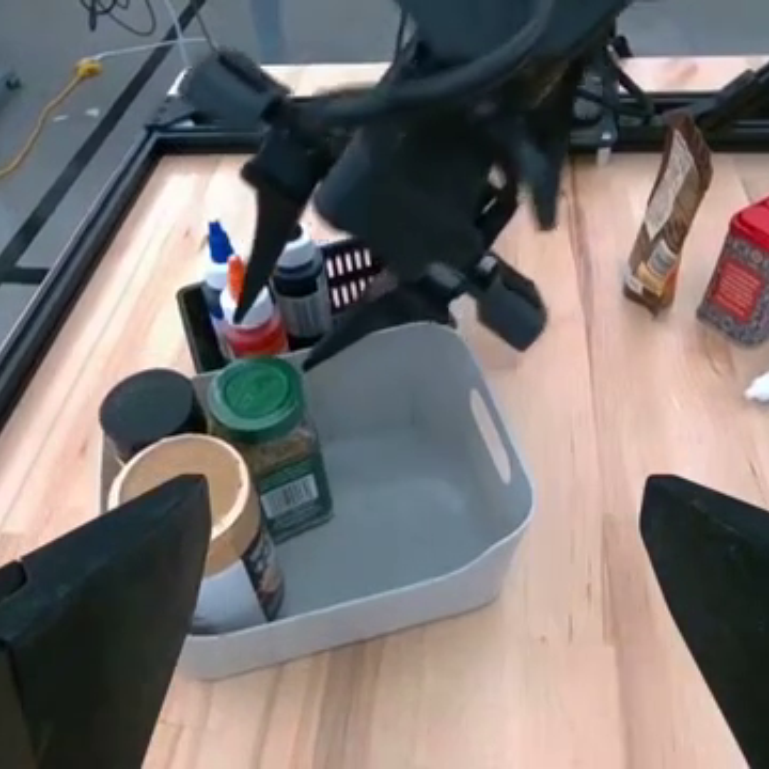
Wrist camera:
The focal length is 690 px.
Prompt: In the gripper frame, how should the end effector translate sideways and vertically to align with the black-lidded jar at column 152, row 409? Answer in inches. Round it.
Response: 4 inches left, 2 inches down

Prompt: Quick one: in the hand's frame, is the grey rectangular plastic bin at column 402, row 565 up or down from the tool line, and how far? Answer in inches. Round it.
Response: 6 inches down

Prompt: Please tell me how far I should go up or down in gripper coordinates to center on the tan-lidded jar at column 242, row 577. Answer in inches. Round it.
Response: 5 inches down

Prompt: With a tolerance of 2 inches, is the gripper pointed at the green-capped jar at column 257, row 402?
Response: no

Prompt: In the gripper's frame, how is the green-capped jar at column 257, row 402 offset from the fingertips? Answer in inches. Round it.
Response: 2 inches left, 2 inches down, 8 inches forward

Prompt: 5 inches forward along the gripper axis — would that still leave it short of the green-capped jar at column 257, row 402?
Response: yes

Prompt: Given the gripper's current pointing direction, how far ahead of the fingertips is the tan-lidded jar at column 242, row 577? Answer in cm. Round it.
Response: 16 centimetres

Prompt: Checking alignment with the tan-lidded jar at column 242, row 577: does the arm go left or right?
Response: left

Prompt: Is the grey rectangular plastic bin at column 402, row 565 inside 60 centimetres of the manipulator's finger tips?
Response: yes

